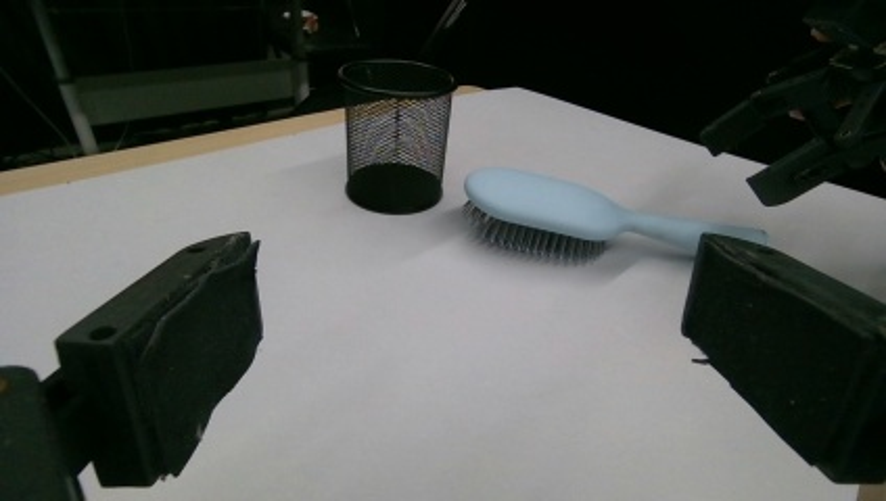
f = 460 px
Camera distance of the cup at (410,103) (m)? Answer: 0.312 meters
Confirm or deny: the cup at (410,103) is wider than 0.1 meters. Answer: nope
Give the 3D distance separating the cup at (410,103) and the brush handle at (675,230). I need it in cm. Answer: 21.2 centimeters
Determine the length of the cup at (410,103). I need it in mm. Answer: 125 millimeters
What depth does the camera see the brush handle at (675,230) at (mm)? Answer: 330 millimeters
